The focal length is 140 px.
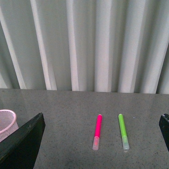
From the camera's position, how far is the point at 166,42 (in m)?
0.50

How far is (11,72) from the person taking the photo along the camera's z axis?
69.0 centimetres

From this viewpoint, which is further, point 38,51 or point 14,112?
point 38,51

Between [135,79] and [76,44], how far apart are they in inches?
12.12

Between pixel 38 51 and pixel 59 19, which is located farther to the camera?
pixel 38 51

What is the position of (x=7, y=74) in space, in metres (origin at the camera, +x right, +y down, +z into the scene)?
(-0.372, -0.049, 0.687)

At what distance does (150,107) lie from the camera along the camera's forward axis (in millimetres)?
537

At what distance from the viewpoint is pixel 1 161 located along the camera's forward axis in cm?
6.1

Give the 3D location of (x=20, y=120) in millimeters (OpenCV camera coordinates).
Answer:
(-226, 127, 495)

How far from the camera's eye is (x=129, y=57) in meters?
0.56

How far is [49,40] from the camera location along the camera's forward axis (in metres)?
0.56

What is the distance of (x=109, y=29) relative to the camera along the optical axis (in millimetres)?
504

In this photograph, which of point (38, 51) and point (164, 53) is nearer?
point (164, 53)

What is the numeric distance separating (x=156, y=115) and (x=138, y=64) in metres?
0.22

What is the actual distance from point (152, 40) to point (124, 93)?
0.817 feet

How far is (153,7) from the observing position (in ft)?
1.62

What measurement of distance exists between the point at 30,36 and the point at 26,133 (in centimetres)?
59.2

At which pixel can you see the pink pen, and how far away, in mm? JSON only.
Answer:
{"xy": [97, 129], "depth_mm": 430}
